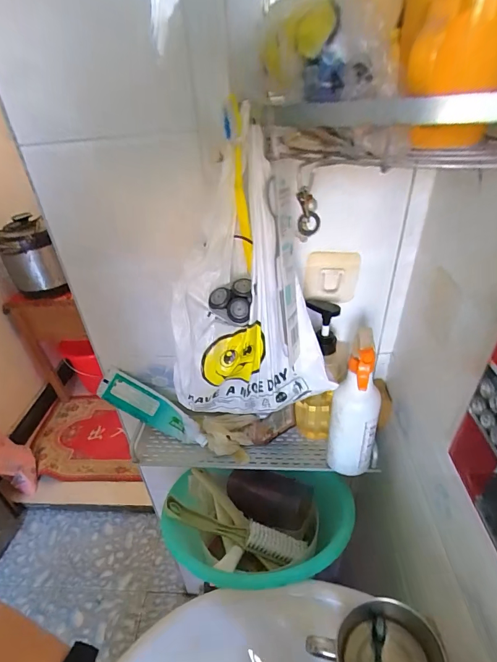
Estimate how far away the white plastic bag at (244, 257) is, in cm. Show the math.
Opposite edges: (231, 101), (289, 404)
True size ≈ 36.1 cm
Size in the image = √((289 − 231)² + (404 − 101)²) = 309 px
Focal length ≈ 370 px
Distance from the camera = focal length × true size ÷ size in the image = 370 × 36.1 ÷ 309 = 43.2 cm
